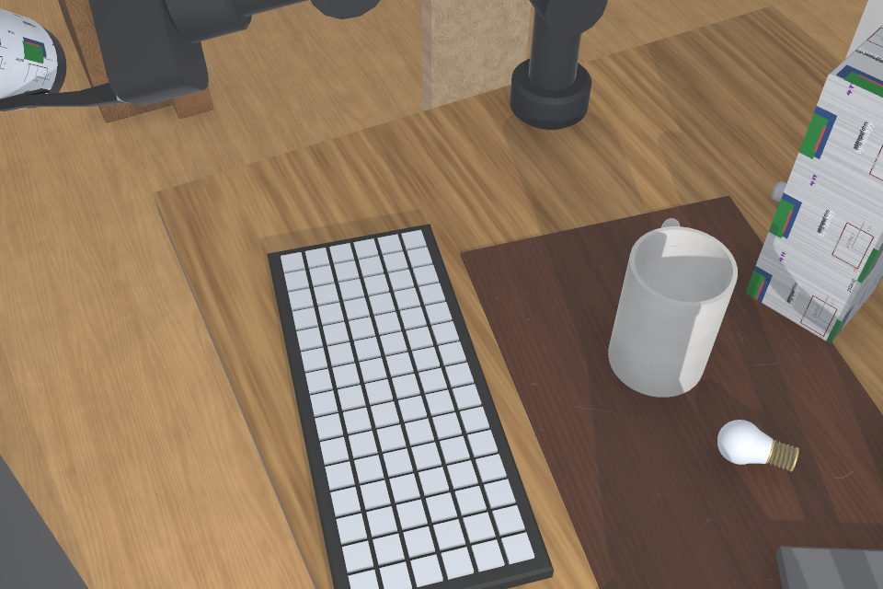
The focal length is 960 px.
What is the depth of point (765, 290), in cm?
71.7
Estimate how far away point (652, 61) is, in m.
0.927
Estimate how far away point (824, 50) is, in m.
0.941
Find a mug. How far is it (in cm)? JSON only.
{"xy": [661, 327], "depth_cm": 61.7}
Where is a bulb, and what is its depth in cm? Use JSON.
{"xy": [753, 446], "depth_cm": 61.8}
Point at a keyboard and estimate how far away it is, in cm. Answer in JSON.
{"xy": [401, 421], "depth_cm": 64.4}
